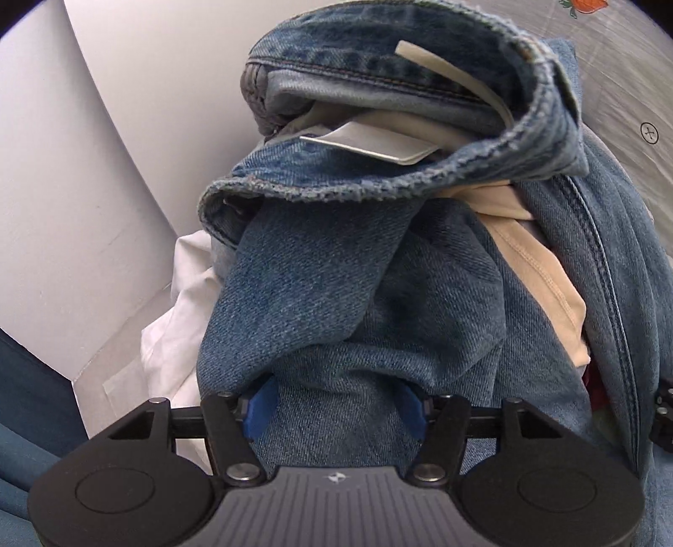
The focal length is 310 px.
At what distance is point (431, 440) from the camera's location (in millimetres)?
74

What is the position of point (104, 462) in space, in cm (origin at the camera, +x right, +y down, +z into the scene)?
(-5.4, 3.6, 5.3)

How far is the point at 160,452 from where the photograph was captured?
6.1cm

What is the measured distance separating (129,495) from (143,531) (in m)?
0.011

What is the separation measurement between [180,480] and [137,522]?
0.015 m

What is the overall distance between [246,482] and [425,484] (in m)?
0.038

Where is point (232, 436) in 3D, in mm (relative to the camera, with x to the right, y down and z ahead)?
(-27, 33, 75)

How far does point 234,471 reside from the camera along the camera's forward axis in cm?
6.0

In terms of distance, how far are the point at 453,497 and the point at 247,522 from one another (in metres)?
0.040

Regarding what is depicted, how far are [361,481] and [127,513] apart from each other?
48 mm

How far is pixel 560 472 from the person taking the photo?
5.0 cm

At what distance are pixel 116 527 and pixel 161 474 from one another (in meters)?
0.018

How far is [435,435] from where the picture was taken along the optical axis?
76mm

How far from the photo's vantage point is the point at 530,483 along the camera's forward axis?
0.050m

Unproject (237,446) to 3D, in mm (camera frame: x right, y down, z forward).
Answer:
(-25, 34, 71)

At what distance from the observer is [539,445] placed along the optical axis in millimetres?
62

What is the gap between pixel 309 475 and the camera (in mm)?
60

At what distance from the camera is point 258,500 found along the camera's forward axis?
0.168 ft
